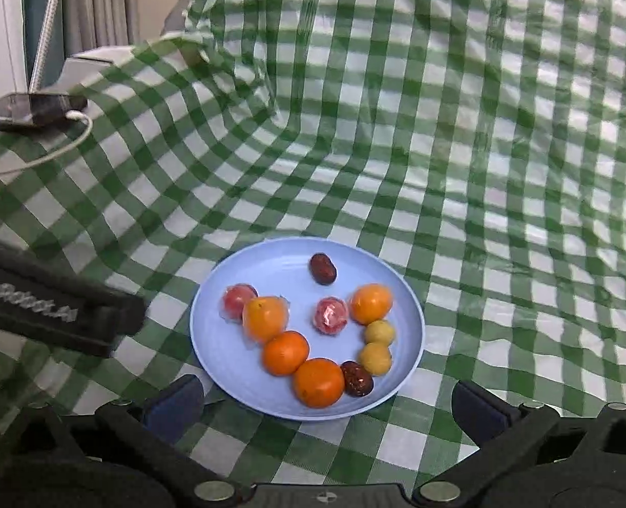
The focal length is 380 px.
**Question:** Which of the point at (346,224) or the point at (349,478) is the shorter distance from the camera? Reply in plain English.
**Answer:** The closer one is the point at (349,478).

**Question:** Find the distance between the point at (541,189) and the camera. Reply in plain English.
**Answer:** Approximately 503 mm.

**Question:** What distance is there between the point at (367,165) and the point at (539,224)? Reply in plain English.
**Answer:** Approximately 271 mm.

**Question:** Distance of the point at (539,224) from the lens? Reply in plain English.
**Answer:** About 481 mm.

